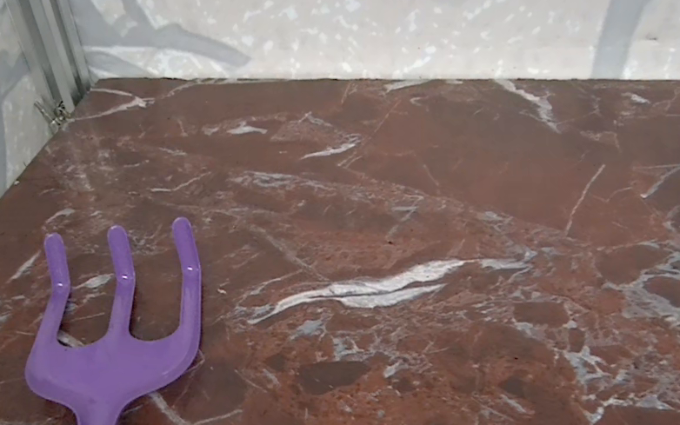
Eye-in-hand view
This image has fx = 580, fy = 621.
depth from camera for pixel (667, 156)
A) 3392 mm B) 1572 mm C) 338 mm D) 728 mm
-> C)
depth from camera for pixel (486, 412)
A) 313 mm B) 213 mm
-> B)
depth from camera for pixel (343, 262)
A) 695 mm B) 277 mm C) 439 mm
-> B)
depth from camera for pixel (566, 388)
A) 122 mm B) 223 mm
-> B)
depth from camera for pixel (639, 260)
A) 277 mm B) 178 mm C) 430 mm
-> A)
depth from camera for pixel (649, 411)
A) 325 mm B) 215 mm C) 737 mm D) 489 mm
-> B)
